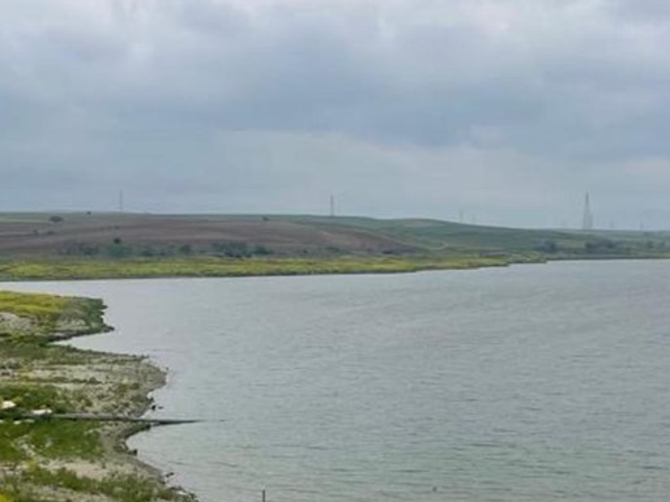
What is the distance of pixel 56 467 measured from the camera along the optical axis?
3767 centimetres

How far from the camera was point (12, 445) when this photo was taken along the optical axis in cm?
4079

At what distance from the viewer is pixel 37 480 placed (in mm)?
34740

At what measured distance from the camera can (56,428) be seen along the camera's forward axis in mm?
45076

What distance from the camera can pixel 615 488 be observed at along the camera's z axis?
3879cm

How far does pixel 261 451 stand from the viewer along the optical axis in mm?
45294

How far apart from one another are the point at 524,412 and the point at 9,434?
78.9 ft

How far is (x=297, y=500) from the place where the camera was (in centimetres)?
3744

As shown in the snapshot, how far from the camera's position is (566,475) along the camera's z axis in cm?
4076

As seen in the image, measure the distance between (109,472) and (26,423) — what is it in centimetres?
869

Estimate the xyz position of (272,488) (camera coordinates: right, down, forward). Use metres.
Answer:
(-2.12, 8.00, 39.03)

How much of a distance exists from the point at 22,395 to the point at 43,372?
12.2 m

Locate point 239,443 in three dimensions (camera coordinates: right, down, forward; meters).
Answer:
(-3.85, 7.79, 46.72)

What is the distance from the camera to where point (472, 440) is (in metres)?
47.4

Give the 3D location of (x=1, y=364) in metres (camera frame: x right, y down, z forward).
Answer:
(-18.94, 6.47, 65.50)
